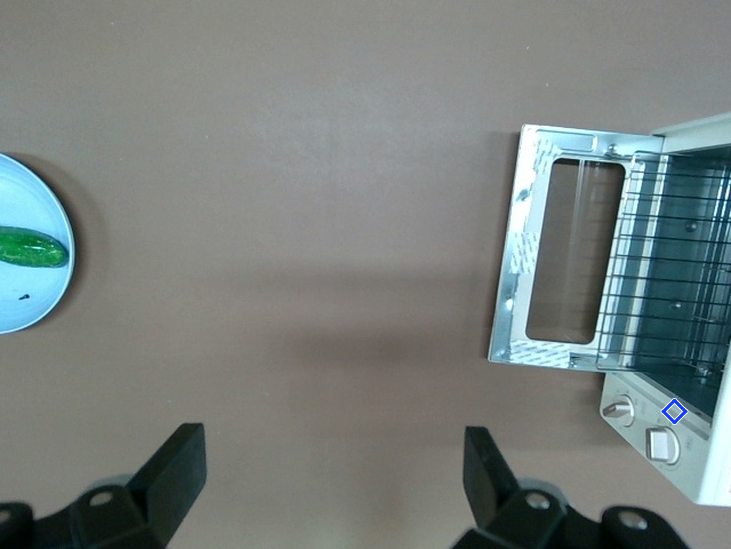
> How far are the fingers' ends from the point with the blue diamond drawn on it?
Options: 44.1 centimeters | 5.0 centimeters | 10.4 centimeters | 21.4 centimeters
44.1 centimeters
